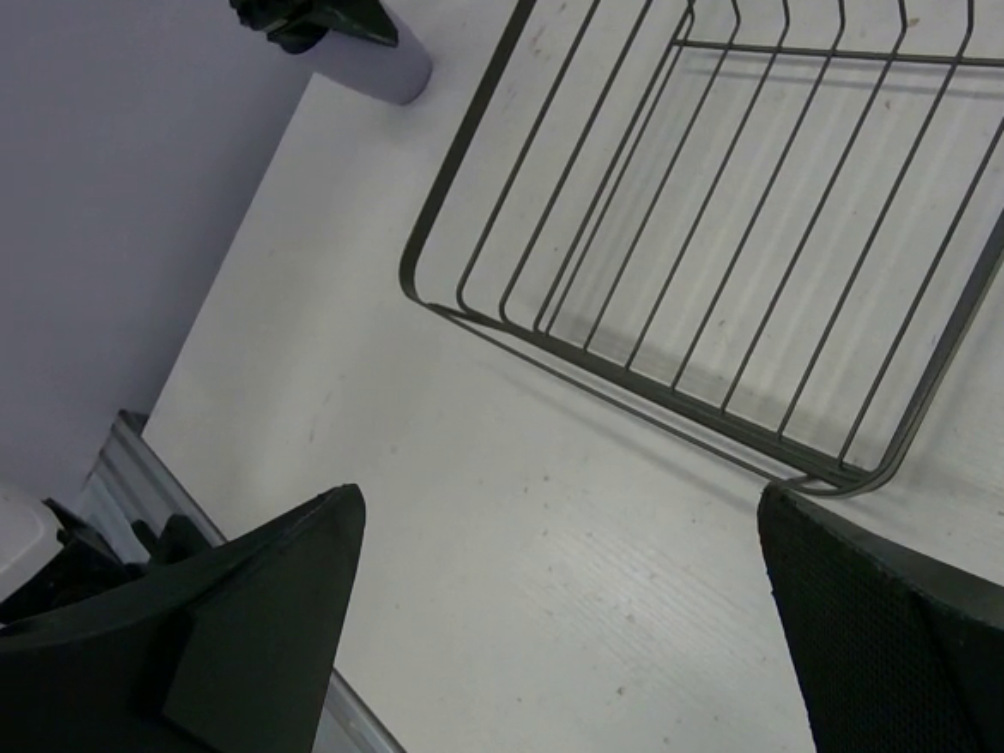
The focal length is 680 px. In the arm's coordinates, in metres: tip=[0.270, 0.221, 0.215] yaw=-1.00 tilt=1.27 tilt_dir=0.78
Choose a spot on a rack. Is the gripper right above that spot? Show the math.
Rack: pixel (730, 201)
Spot straight below the gripper: (805, 559)
Gap right in the image: about -0.018 m
Gap up in the image: about 0.196 m
Image right, in the arm's axes = (cos(yaw), sin(yaw)) = (cos(-1.00), sin(-1.00)) = (0.540, -0.841)
Image up, in the arm's axes = (-sin(yaw), cos(yaw)) = (0.841, 0.540)
Move = gap right * image right + gap up * image up = -0.018 * (0.540, -0.841) + 0.196 * (0.841, 0.540) = (0.155, 0.121) m
Target = tip + move = (0.270, 0.221) + (0.155, 0.121) = (0.425, 0.342) m
Distance to move = sqrt(0.155^2 + 0.121^2) = 0.197 m
Lined up (within 0.02 m)? 0.197 >= 0.02, so no
